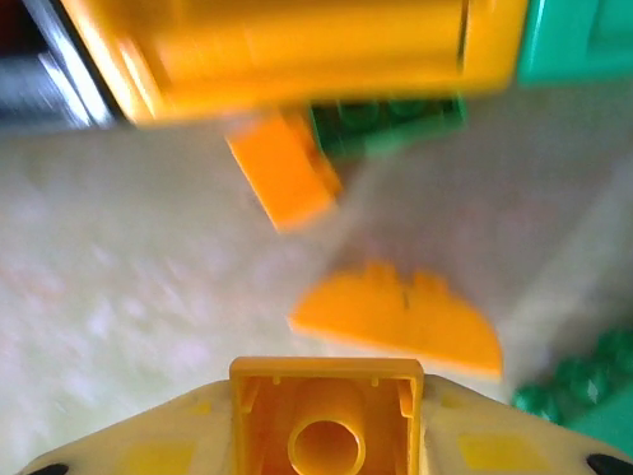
<question>Which has more distance from the camera: the orange-yellow lego at (326, 428) or the small orange brick at (284, 170)?</question>
<answer>the small orange brick</answer>
<question>The orange-yellow lego at (326, 428) and the small orange brick at (284, 170): distance, in inches? No need to be exact.</question>
<answer>3 inches</answer>
<question>Estimate depth: the orange bin at (289, 19). Report lengths in inches. No need to be exact.</question>
<answer>5 inches</answer>
<question>Okay, the spot at (256, 447) versus the spot at (479, 27): which one's closer to the camera?</question>
<answer>the spot at (256, 447)</answer>
<question>the depth at the spot at (143, 220), in inches? No need to be exact.</question>
<answer>8 inches</answer>
<question>What's the range from the camera to the spot at (312, 194), in inches? No need to be exact.</question>
<answer>6 inches</answer>
<question>Please tell me the depth of the spot at (335, 415) as seen from the camera. Report lengths in inches. No need to be exact.</question>
<answer>3 inches</answer>
